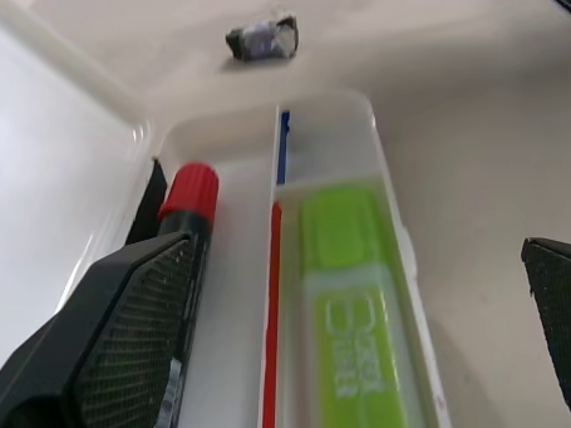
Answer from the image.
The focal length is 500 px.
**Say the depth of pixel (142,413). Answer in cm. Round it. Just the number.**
8

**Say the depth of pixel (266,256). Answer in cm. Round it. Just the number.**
17

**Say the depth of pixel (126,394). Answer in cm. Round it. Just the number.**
7

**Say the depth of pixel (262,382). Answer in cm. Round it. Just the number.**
13

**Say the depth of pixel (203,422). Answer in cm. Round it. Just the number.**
13

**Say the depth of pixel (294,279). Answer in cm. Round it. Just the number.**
15

